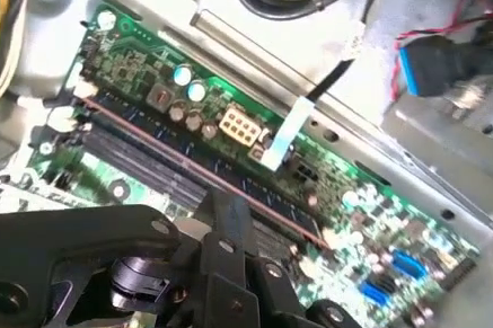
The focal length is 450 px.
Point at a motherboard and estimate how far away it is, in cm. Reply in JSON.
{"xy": [157, 131], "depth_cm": 21.2}
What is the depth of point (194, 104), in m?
0.221
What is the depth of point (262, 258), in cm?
12.7
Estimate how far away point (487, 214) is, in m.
0.134
